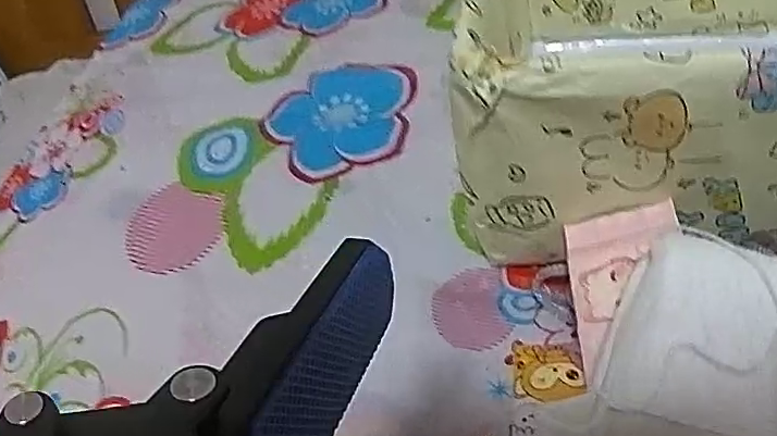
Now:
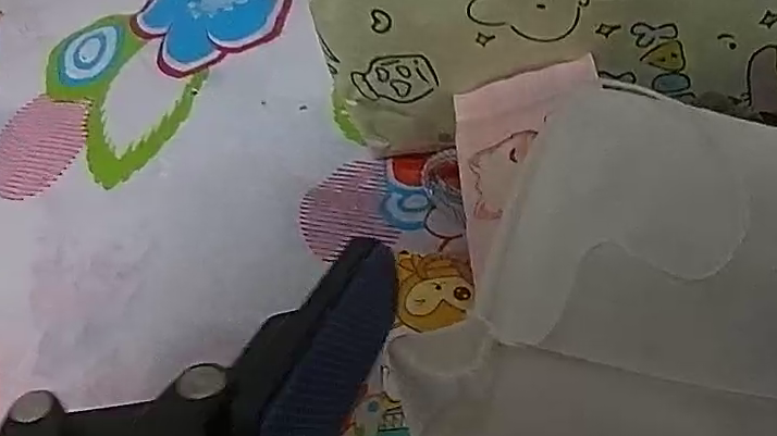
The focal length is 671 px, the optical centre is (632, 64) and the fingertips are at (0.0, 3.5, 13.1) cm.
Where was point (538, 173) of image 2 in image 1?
[638, 296]
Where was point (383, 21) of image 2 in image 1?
[518, 173]
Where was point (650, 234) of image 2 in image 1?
[714, 338]
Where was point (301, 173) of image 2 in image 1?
[430, 274]
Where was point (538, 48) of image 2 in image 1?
[632, 194]
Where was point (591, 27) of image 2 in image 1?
[673, 181]
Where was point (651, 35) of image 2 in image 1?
[717, 187]
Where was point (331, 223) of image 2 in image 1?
[456, 315]
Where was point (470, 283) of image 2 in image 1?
[580, 367]
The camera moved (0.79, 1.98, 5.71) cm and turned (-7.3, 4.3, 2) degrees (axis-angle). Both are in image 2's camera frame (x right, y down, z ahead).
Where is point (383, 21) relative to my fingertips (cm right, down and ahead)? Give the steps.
Match in image 1: (518, 173)
Lens distortion: too large to triangulate
Depth by eye ~ 15.2 cm
Right of the camera ~ -5.9 cm
Down from the camera ~ -1.0 cm
From the fingertips = (right, down, depth) - fingertips = (-5.9, -1.0, 15.2) - (0.0, 3.5, 13.1) = (-5.9, -4.5, 2.1) cm
If I closed now, would that point be between the fingertips? no
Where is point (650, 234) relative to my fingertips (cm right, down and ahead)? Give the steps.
Match in image 1: (714, 338)
Lens distortion: too large to triangulate
Depth by eye ~ 11.1 cm
Right of the camera = (x - centre x) * depth / focal length = (650 - 632) * 11.1 / 671 = 0.3 cm
Down from the camera = (y - centre y) * depth / focal length = (234 - 64) * 11.1 / 671 = 2.8 cm
From the fingertips = (right, down, depth) - fingertips = (0.3, 2.8, 11.1) - (0.0, 3.5, 13.1) = (0.3, -0.7, -2.0) cm
If I closed now, would that point be between the fingertips? maybe
